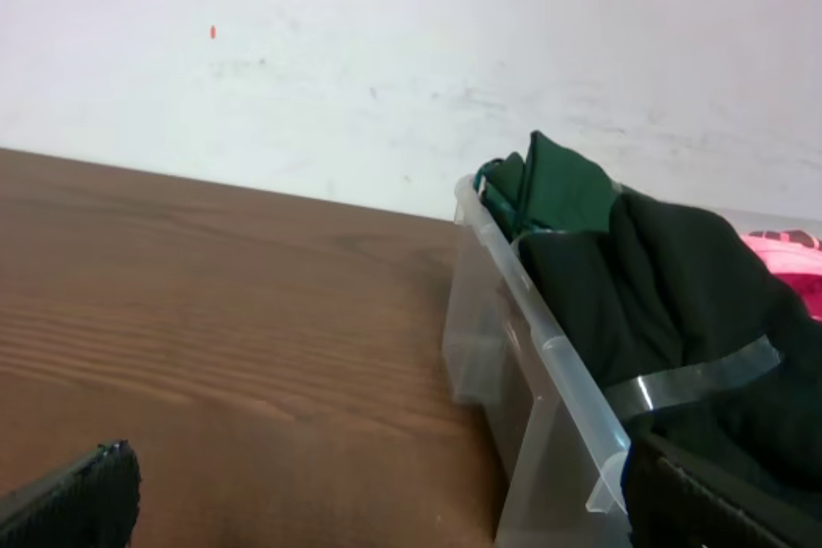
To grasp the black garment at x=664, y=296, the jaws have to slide right.
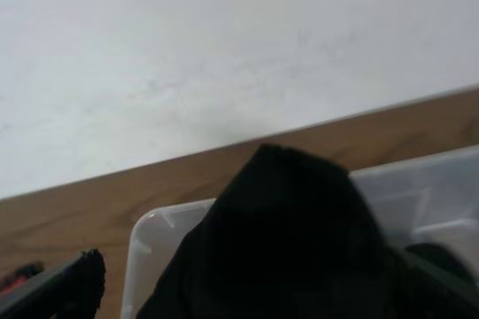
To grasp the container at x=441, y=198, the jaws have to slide right.
